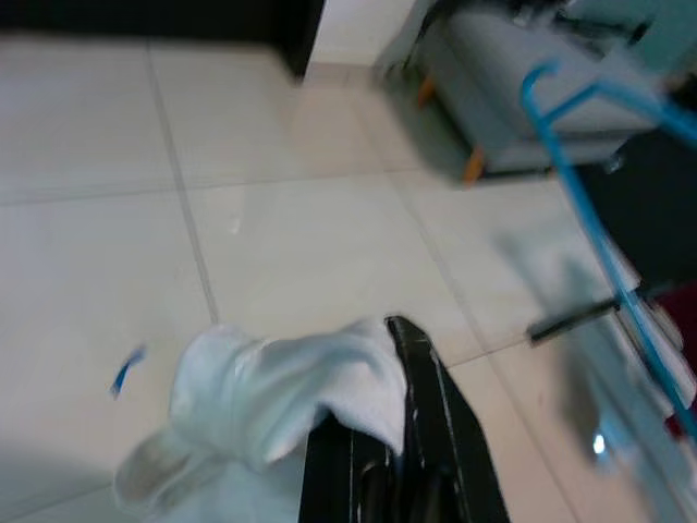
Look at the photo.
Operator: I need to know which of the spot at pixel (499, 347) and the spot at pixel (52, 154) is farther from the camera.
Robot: spot at pixel (499, 347)
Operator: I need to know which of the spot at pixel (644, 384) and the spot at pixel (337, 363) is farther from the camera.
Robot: spot at pixel (644, 384)
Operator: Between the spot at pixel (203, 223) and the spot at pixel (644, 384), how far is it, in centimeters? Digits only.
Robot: 121.3
